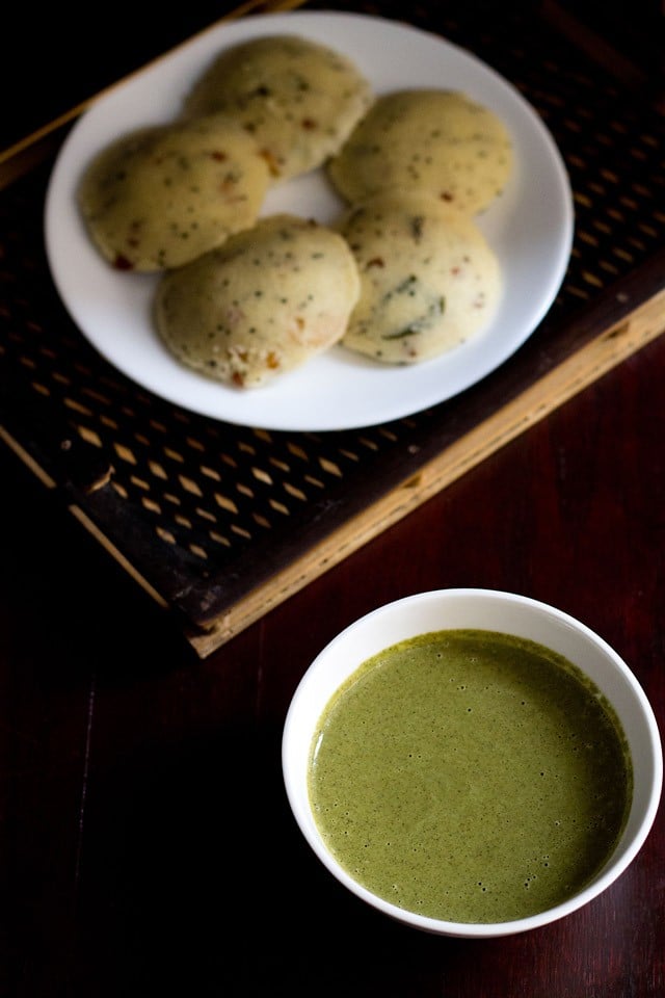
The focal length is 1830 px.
Could you tell me how far apart the plate rim at pixel (368, 368) and the green chutney at pixel (471, 777) really are? I need it in millimetres. 171 mm.
Planning a pinch grasp on the plate rim at pixel (368, 368): how wide is it? I need it in millimetres. 198 mm.
Estimate the white plate at pixel (311, 194)'s real width, not how big it looks in the image. I need it in millimetres. 198 mm.
Does the width of the green chutney at pixel (471, 777) exceed 80 mm? (Y/N) Y.
Quick check: how far is the steamed rice cake at pixel (259, 301) from the white plate at pixel (311, 194)? I need it in millimetres. 69 mm.
Depth of the steamed rice cake at pixel (259, 301) from the viewer? I need it in millimetres. 669 mm.
how long is the thing, the steamed rice cake at pixel (259, 301)
I need it in millimetres. 75 mm.
